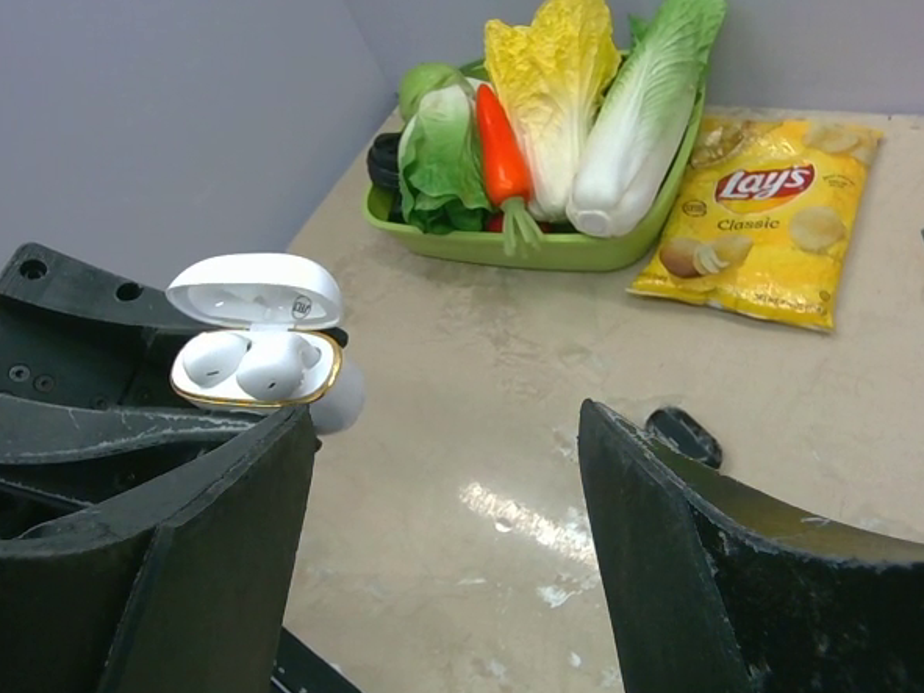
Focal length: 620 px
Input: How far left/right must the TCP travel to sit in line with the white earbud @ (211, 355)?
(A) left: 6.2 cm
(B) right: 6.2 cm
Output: A
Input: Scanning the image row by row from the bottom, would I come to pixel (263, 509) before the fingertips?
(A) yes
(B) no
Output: A
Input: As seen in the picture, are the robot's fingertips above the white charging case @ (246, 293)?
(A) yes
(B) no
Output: B
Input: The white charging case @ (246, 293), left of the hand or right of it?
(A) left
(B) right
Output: A
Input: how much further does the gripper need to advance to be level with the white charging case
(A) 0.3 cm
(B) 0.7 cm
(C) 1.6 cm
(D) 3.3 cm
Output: D
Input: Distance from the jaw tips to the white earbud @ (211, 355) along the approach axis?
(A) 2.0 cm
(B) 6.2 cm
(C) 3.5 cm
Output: A
